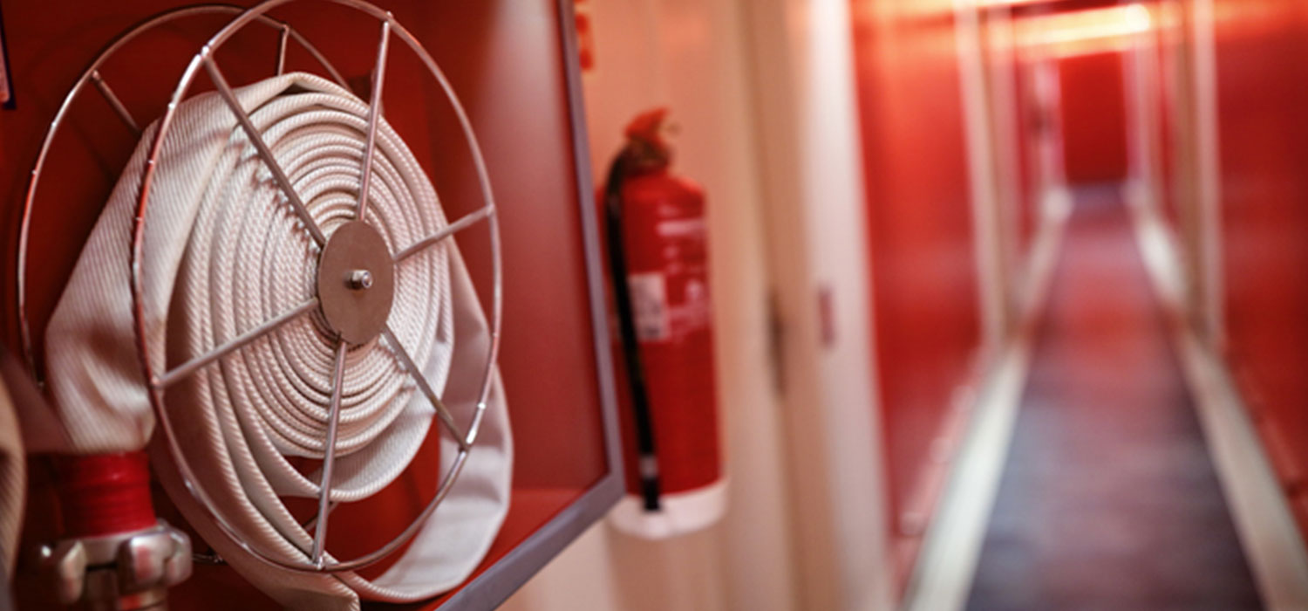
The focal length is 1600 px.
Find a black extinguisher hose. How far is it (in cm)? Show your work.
Pixel: (630, 332)
Edges: (617, 154), (651, 511)
Span in pixels = √((651 − 617)² + (511 − 154)²) = 359 px
Real span ≈ 44.4 cm
Depth = focal length × real span ÷ span in pixels = 1600 × 44.4 ÷ 359 = 197.9 cm
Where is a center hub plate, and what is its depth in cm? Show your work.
Pixel: (347, 287)
Edges: (355, 222), (356, 344)
Span in pixels = √((356 − 355)² + (344 − 222)²) = 122 px
Real span ≈ 10.4 cm
Depth = focal length × real span ÷ span in pixels = 1600 × 10.4 ÷ 122 = 136.4 cm
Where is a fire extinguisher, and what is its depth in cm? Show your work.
Pixel: (661, 336)
Edges: (645, 113), (677, 532)
Span in pixels = √((677 − 645)² + (532 − 113)²) = 420 px
Real span ≈ 52.3 cm
Depth = focal length × real span ÷ span in pixels = 1600 × 52.3 ÷ 420 = 199.2 cm
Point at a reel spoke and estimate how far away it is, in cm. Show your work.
Pixel: (329, 453)
Edges: (316, 566), (342, 340)
Span in pixels = √((342 − 316)² + (566 − 340)²) = 227 px
Real span ≈ 18.4 cm
Depth = focal length × real span ÷ span in pixels = 1600 × 18.4 ÷ 227 = 129.7 cm
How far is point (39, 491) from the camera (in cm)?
119.8
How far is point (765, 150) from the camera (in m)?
2.72
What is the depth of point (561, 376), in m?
1.70
